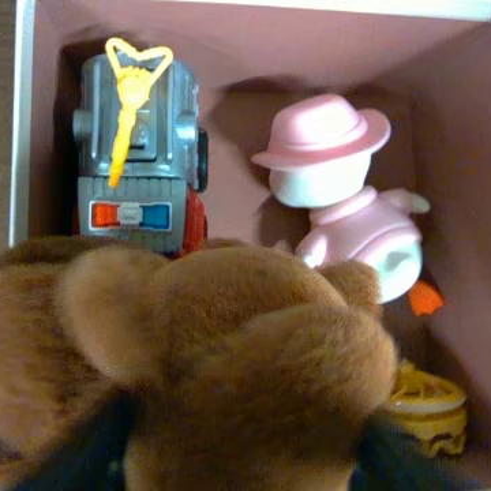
The distance from the camera to the brown plush is 88 mm.
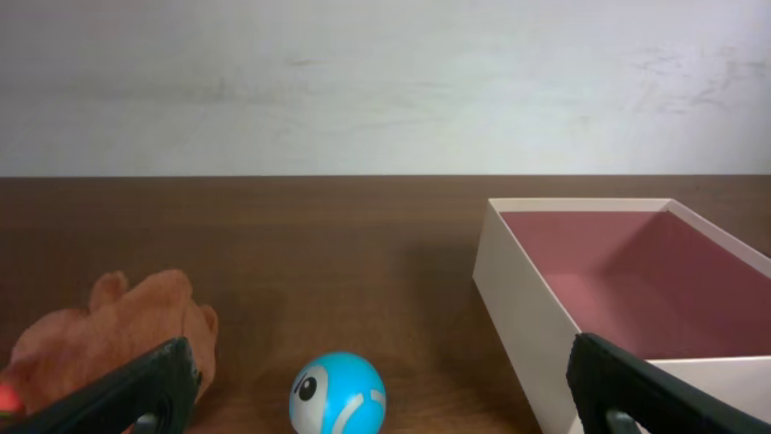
The distance from the camera to the brown plush is 222 mm.
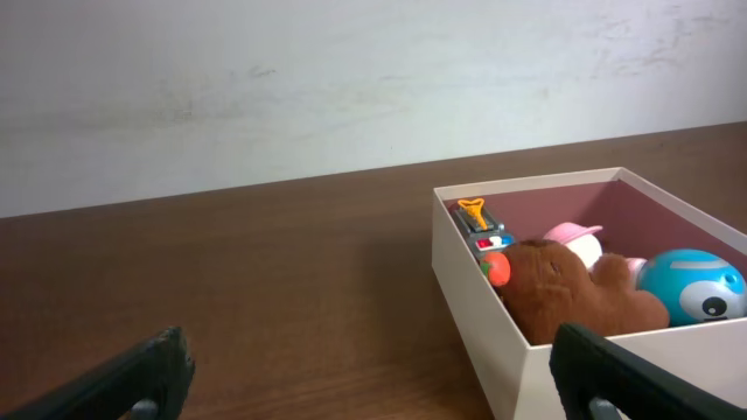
The distance from the camera to the brown plush is 249 mm.
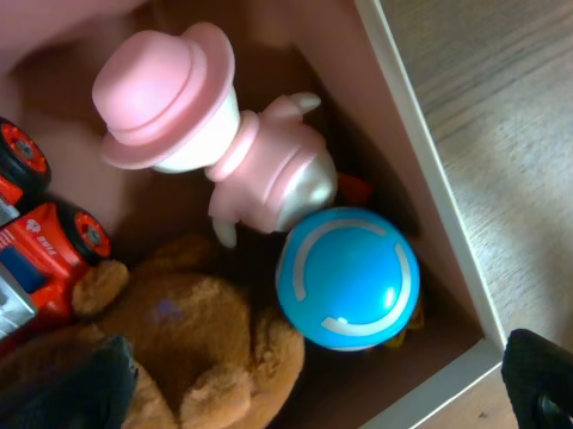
The distance from the camera to the blue ball is 140 mm.
